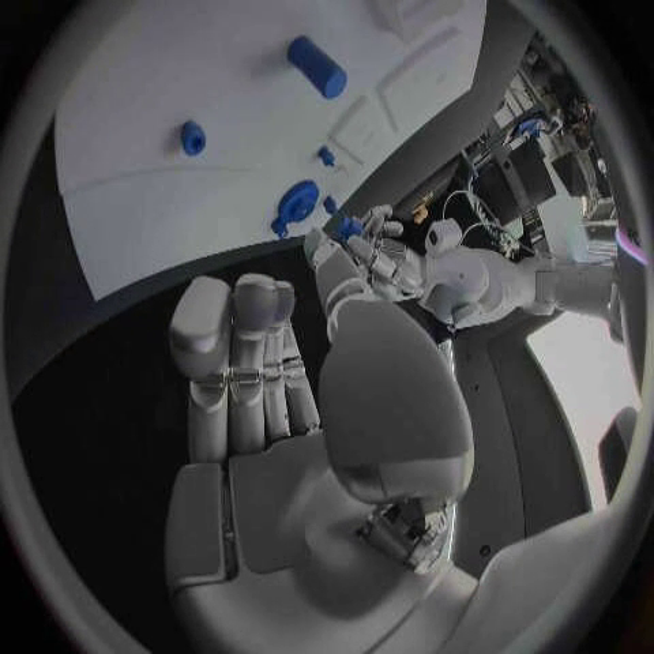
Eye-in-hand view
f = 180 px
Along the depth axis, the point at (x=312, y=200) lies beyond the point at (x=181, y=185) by 12.5cm.
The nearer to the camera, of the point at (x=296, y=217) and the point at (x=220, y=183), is the point at (x=220, y=183).
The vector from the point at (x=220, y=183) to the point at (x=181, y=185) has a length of 3.6cm.
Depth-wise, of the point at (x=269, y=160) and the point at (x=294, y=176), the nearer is the point at (x=269, y=160).
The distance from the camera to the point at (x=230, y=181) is 13.8cm.
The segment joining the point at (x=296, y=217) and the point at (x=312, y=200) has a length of 2.9cm.
